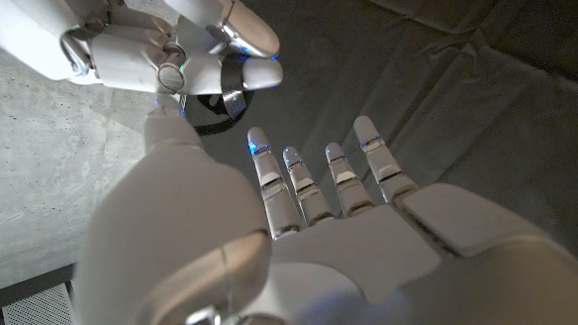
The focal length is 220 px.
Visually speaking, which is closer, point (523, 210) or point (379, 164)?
point (379, 164)

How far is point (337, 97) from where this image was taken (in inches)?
20.20

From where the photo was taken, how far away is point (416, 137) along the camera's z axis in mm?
422

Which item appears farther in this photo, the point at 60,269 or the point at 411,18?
the point at 60,269

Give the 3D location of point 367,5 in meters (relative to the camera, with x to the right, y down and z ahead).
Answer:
(0.165, -0.301, 0.466)

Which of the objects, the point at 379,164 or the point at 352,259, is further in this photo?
the point at 379,164

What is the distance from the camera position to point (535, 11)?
1.080 feet

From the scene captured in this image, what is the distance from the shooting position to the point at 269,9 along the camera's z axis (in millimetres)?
611

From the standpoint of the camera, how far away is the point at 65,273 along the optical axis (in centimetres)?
106.8

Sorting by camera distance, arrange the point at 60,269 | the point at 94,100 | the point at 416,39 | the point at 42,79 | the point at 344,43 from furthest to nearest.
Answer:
the point at 60,269 > the point at 94,100 > the point at 42,79 > the point at 344,43 > the point at 416,39

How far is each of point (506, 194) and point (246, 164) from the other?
23.69 inches

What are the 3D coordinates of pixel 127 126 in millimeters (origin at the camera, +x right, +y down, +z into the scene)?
(-659, -134, 911)

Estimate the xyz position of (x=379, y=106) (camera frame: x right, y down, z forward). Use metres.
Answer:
(0.189, -0.107, 0.459)

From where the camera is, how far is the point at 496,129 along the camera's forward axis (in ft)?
1.17

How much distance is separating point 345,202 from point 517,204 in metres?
0.40

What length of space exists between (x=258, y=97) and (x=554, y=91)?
587 millimetres

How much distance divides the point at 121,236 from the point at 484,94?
494 millimetres

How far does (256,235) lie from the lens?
0.160ft

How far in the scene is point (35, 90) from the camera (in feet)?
2.21

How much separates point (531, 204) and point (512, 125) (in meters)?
0.12

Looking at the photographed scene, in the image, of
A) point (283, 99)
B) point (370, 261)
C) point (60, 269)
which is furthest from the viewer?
point (60, 269)

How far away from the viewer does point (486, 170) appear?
0.36 metres

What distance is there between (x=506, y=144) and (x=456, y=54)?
0.16 metres
